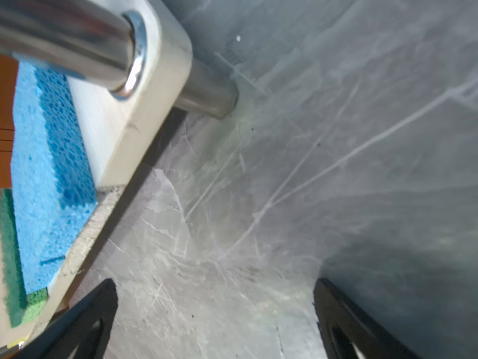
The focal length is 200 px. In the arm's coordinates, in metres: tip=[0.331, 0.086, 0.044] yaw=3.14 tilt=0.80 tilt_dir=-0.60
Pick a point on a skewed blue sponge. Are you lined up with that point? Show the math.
Skewed blue sponge: pixel (53, 182)
Going straight down, the gripper lands at: (254, 263)
Error right in the picture ≈ -0.063 m
Error up in the picture ≈ 0.047 m
Picture right, in the arm's axes = (cos(yaw), sin(yaw)) = (cos(3.14), sin(3.14)) = (-1.000, 0.002)
Picture up, in the arm's axes = (-sin(yaw), cos(yaw)) = (-0.002, -1.000)
Move = error right × picture right + error up × picture up = -0.063 × (-1.000, 0.002) + 0.047 × (-0.002, -1.000) = (0.063, -0.047) m
New position = tip + move = (0.331, 0.086) + (0.063, -0.047) = (0.394, 0.039) m
Length of the move = √(0.063² + (-0.047)²) = 0.079 m
Lined up (within 0.02 m)? 0.079 ≥ 0.02, so no
